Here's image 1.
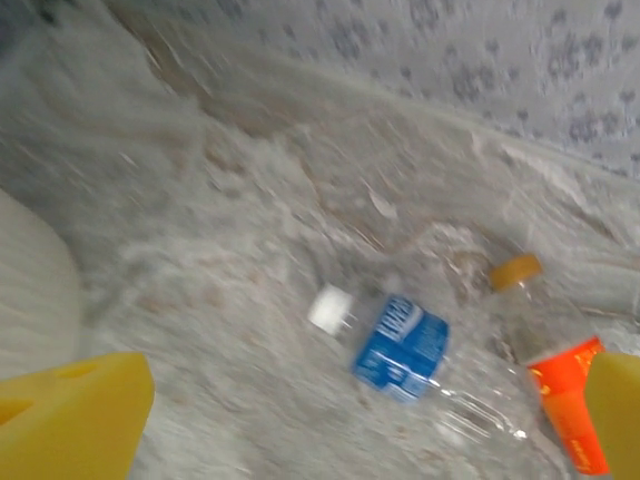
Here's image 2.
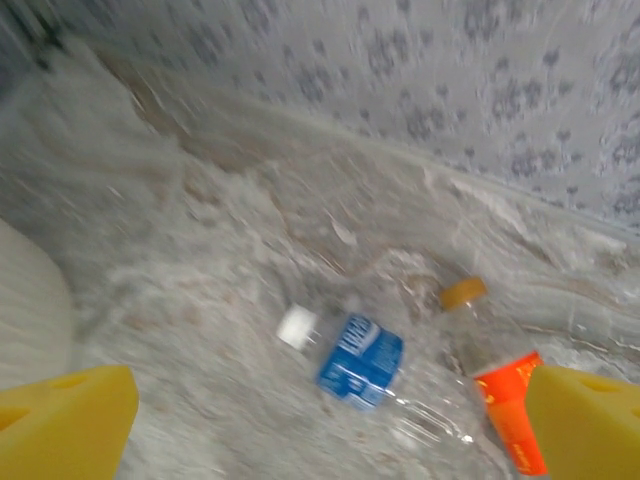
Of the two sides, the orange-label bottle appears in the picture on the right.
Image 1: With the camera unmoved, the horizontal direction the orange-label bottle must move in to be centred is left.
